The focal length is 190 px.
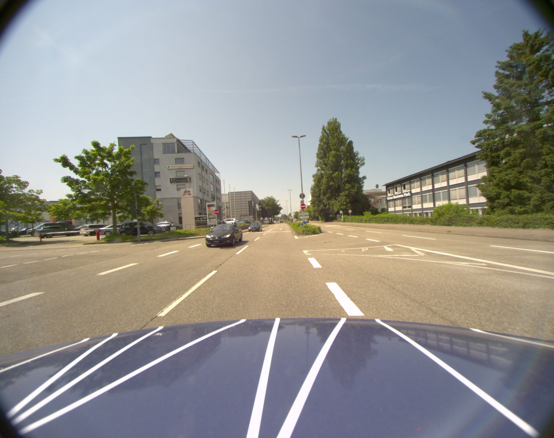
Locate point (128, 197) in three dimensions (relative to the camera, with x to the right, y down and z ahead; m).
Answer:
(-13.22, -2.08, 17.26)

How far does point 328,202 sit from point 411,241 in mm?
46968

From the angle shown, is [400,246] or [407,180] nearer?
[400,246]

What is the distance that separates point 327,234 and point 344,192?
3999cm

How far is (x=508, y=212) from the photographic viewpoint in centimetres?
1802

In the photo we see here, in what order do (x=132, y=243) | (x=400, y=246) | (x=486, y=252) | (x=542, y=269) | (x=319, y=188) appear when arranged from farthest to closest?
(x=319, y=188) > (x=132, y=243) > (x=400, y=246) > (x=486, y=252) > (x=542, y=269)

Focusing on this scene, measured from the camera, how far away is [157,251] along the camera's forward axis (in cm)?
1175

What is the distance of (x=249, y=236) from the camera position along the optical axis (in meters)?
20.0

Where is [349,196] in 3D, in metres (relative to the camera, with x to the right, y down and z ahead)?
(20.51, -7.12, 55.72)

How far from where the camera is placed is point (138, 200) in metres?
18.1

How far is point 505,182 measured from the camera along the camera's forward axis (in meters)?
18.0

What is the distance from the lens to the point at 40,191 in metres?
18.8

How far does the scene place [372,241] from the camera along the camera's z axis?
43.0 feet

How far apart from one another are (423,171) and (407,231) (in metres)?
28.3

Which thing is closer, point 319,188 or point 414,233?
point 414,233

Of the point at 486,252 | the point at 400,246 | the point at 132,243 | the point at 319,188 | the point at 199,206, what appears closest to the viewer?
the point at 486,252

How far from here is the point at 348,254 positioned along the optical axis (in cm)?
890

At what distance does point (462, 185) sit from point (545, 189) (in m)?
16.8

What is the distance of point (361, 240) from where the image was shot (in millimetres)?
13992

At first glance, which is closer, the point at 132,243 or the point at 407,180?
the point at 132,243

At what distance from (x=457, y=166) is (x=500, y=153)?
50.4 ft

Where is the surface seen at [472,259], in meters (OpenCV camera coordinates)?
(7.08, 1.41, 7.07)

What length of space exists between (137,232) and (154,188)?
86.3 ft
